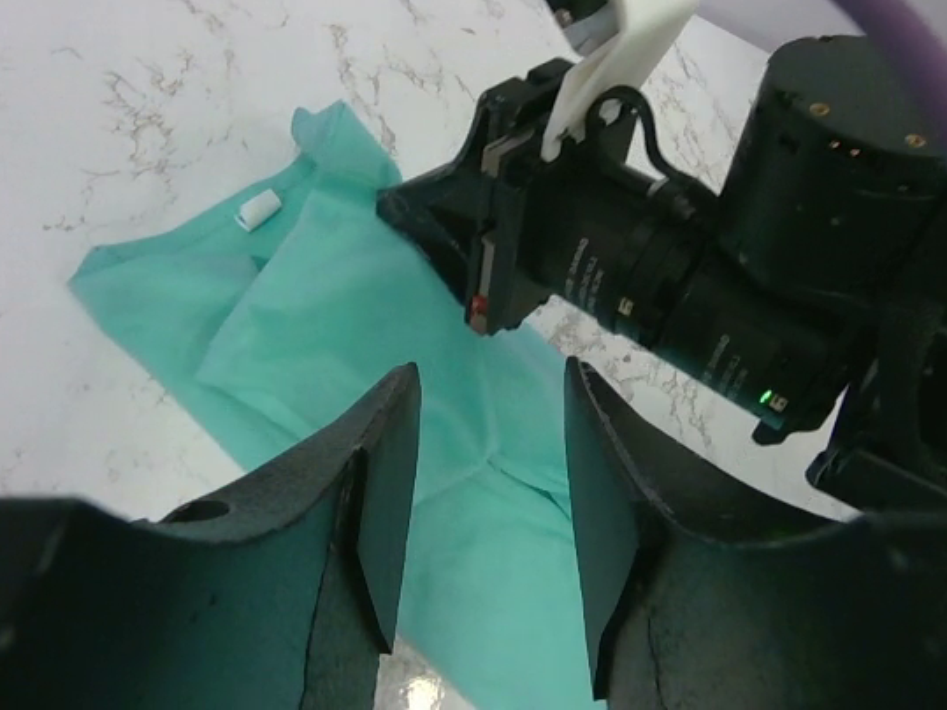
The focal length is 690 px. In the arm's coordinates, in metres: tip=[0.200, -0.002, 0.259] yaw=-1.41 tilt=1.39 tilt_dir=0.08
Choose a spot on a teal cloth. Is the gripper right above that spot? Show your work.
Teal cloth: pixel (278, 354)
Where the gripper would land: (301, 542)
Gap right in the image ≈ -0.026 m
Gap up in the image ≈ 0.098 m
Image right, in the arm's axes = (cos(yaw), sin(yaw)) = (cos(-1.41), sin(-1.41)) = (0.160, -0.987)
Image up, in the arm's axes = (-sin(yaw), cos(yaw)) = (0.987, 0.160)
Move = gap right × image right + gap up × image up = -0.026 × (0.160, -0.987) + 0.098 × (0.987, 0.160) = (0.093, 0.041) m
Goal = tip + move = (0.200, -0.002) + (0.093, 0.041) = (0.293, 0.039) m
Length of the move = √(0.093² + 0.041²) = 0.102 m
Lined up (within 0.02 m)? 0.102 ≥ 0.02, so no
